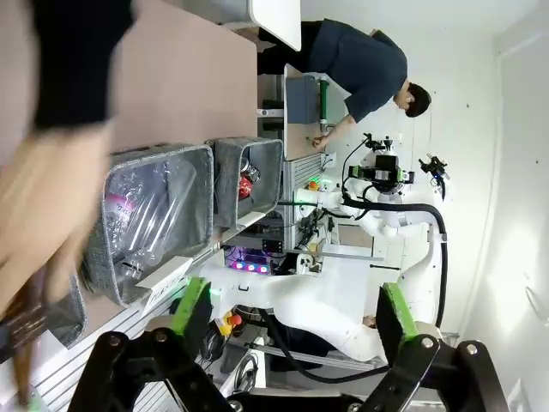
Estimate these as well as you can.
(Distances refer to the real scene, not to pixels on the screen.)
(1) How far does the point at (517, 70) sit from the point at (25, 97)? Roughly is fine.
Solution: approx. 3.3m
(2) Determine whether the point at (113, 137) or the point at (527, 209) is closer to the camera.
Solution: the point at (113, 137)
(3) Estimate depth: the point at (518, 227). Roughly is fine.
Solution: approx. 2.2m
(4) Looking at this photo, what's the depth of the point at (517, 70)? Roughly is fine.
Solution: approx. 2.0m
